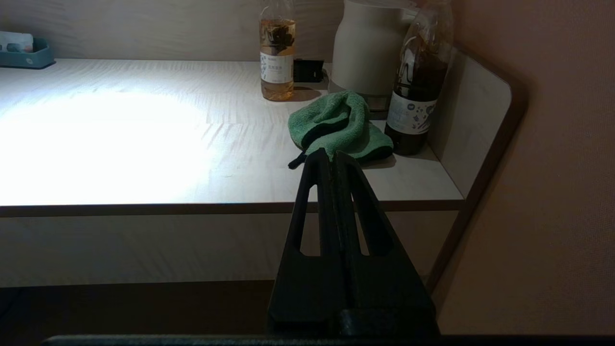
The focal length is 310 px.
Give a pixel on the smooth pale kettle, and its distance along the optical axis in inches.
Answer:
367,45, 19.4 in
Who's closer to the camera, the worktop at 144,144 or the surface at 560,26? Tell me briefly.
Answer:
That would be the surface at 560,26.
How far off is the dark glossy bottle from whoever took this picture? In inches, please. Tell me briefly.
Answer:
16.0 in or so.
